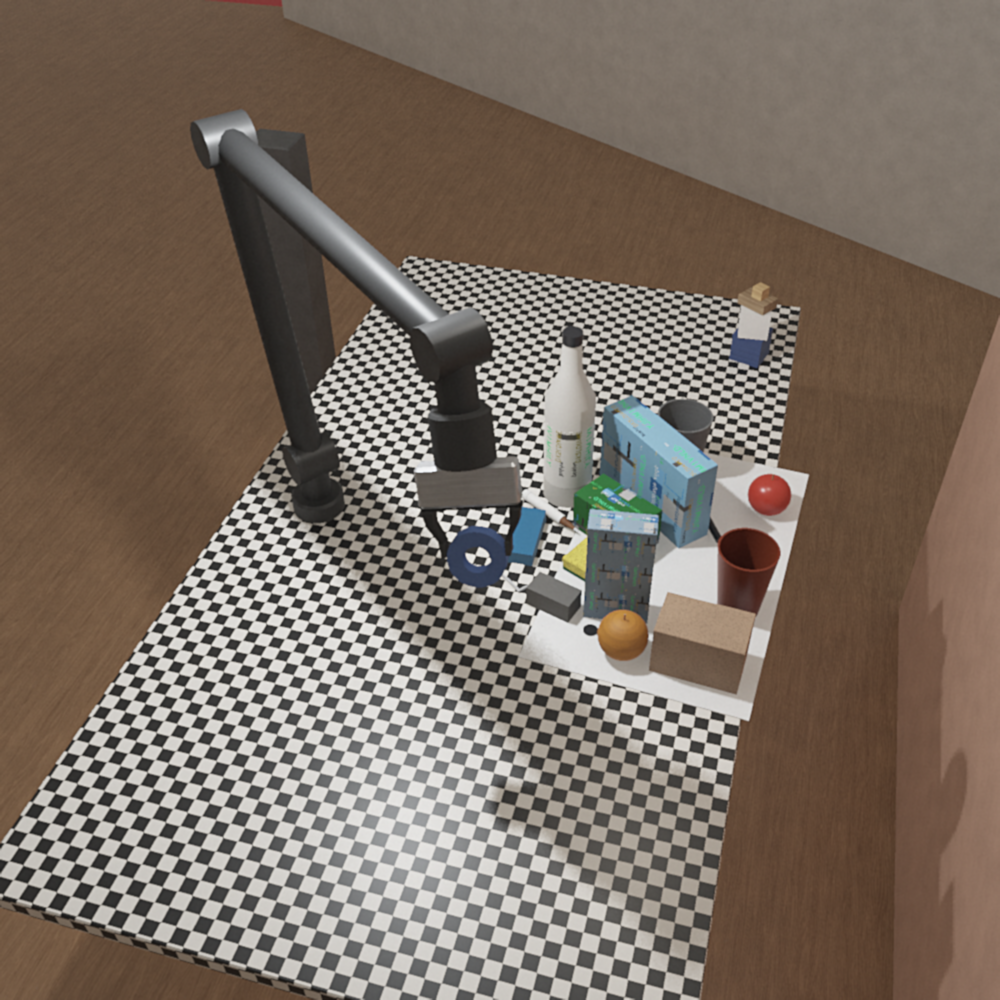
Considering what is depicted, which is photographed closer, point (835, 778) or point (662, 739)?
point (662, 739)

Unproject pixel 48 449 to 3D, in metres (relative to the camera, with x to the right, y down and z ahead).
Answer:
(-1.284, -0.144, 3.073)

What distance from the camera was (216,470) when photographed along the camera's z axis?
117.84 inches

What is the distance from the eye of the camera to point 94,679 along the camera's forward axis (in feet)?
8.043

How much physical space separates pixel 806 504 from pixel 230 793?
6.369ft

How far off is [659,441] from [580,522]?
0.565 feet

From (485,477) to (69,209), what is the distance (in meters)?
3.591

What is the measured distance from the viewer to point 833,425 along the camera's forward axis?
10.175 ft

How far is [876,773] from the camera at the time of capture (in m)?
2.237

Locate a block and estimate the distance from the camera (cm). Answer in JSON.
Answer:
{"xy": [757, 304], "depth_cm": 189.8}

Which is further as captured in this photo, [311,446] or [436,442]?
[311,446]

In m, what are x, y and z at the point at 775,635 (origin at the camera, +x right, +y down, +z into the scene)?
(0.642, 0.316, 2.519)

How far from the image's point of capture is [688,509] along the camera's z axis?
1.574 m

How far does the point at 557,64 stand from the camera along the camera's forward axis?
4.529 meters

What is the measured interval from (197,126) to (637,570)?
80.5cm

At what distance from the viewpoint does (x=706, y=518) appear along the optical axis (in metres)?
1.614

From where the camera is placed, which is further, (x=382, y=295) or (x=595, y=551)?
(x=595, y=551)

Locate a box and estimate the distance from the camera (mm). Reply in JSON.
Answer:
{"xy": [701, 642], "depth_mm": 1378}

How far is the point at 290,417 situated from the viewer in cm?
157.8
